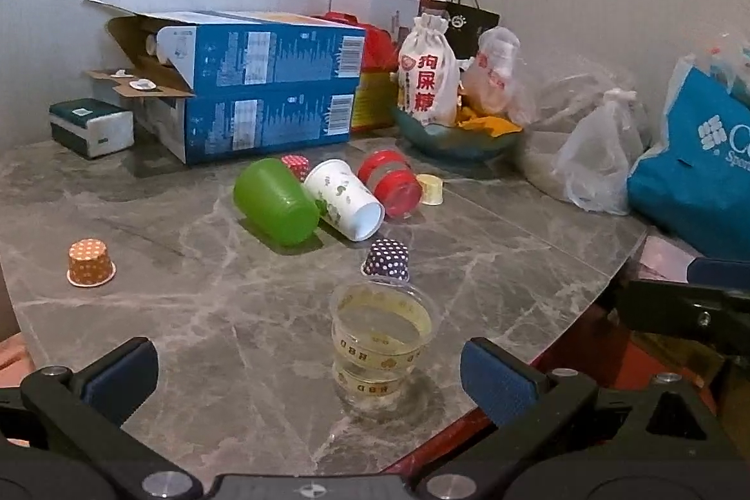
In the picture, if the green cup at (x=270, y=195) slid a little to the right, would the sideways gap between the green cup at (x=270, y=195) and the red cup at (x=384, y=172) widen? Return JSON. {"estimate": "no"}
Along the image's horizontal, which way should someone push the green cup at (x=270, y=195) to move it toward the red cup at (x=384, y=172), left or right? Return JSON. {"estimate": "right"}
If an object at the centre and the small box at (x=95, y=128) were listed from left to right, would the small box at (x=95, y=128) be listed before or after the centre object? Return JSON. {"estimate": "before"}
